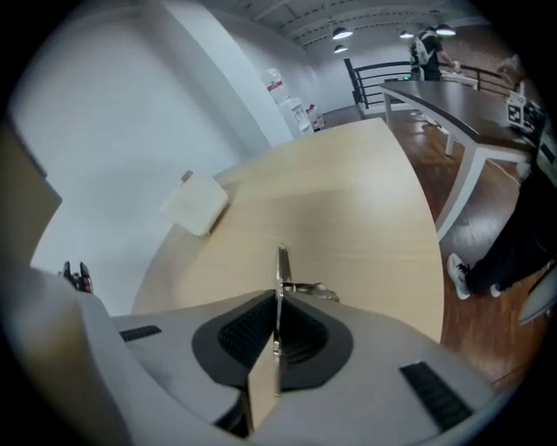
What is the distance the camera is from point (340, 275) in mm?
138

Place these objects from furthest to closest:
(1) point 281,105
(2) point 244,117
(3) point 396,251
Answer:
(1) point 281,105 > (2) point 244,117 > (3) point 396,251

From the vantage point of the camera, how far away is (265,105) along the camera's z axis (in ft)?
3.002

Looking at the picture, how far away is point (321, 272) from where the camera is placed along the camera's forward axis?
15.2cm

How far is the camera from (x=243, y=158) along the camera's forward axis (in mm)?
1111

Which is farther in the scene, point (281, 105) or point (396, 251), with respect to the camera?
point (281, 105)

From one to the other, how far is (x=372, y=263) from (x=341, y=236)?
0.171 feet

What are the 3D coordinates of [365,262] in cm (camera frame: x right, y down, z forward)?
(10.0, 4.6, 13.1)

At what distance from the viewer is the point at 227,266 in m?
0.228

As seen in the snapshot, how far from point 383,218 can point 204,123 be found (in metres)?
1.198

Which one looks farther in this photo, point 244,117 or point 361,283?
point 244,117

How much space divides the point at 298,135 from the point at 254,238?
1.637 m

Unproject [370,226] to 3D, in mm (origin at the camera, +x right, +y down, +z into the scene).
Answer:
(117, 5, 150)

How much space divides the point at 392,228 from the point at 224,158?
113.6cm

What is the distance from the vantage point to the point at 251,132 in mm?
987

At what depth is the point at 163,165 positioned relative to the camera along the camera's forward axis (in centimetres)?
60.4

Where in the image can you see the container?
(197, 201)

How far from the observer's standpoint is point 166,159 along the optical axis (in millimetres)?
614
